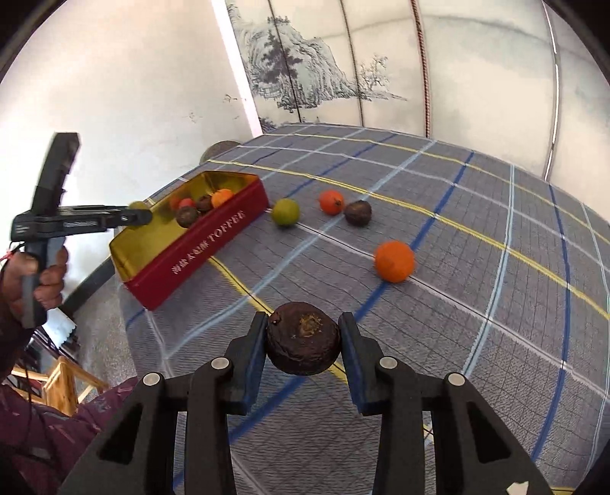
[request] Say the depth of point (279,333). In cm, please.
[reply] 10.2
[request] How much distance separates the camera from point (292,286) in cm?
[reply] 22.9
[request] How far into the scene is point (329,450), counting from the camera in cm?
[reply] 11.8
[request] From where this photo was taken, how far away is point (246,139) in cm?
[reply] 180.9
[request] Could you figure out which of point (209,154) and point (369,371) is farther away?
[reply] point (209,154)
